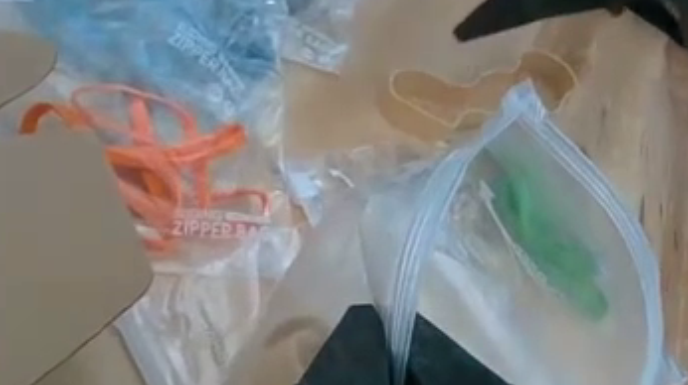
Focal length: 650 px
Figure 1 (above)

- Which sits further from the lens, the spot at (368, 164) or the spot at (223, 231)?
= spot at (368, 164)
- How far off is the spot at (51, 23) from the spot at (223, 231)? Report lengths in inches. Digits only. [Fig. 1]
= 4.5
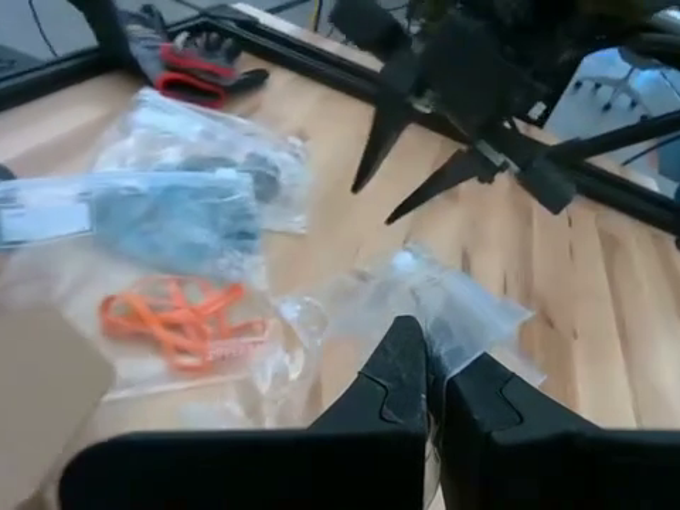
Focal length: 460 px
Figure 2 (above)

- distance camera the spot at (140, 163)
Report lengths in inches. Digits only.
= 14.2
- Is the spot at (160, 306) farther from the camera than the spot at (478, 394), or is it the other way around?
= spot at (160, 306)
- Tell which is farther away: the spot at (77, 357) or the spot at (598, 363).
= spot at (598, 363)
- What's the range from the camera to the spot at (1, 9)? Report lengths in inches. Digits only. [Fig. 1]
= 10.3
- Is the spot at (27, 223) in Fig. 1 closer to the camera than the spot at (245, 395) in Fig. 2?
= yes
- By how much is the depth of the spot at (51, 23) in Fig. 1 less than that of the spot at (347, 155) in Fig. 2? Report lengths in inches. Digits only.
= 10.8
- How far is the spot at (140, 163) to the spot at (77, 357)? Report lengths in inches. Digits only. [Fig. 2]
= 7.3
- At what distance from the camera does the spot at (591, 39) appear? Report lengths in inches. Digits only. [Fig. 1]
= 20.6
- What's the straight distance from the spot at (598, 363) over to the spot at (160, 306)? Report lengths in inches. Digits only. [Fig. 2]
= 14.2
